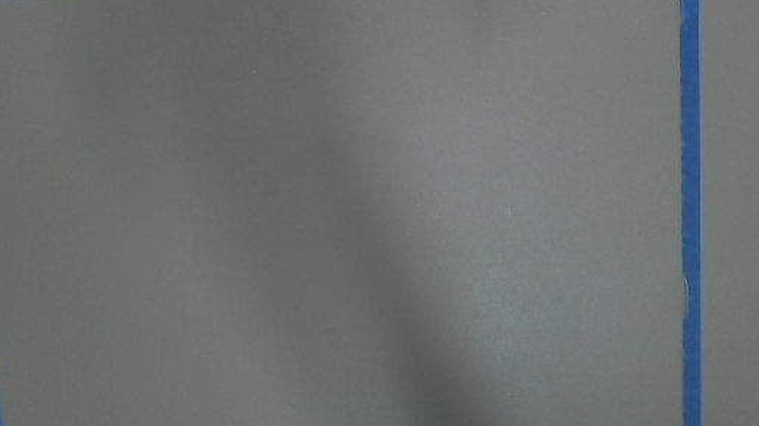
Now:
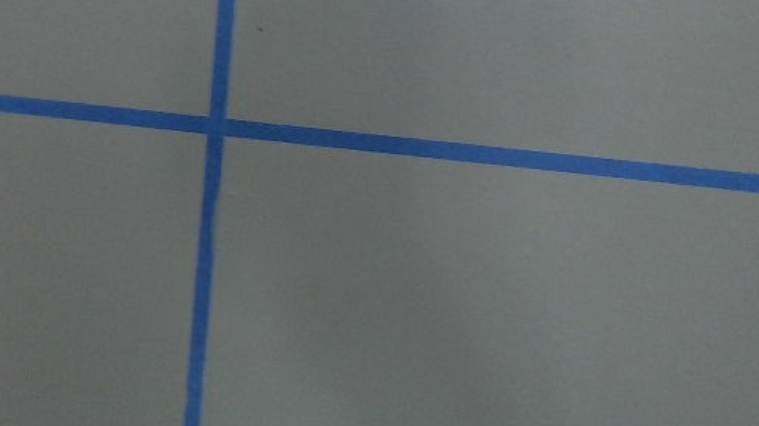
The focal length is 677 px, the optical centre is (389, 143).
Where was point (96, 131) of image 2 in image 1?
out of view
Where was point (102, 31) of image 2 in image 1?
out of view
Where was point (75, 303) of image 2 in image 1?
out of view
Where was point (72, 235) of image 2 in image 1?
out of view
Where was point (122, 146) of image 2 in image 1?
out of view
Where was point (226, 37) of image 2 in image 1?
out of view
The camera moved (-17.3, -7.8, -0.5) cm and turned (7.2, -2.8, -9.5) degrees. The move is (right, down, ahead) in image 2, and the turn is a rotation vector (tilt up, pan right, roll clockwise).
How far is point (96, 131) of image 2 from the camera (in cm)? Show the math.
Match in image 1: out of view, so can't triangulate
Depth by eye ≈ 40.2 cm
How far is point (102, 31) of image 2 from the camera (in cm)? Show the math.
Match in image 1: out of view, so can't triangulate
Depth by eye ≈ 39.9 cm
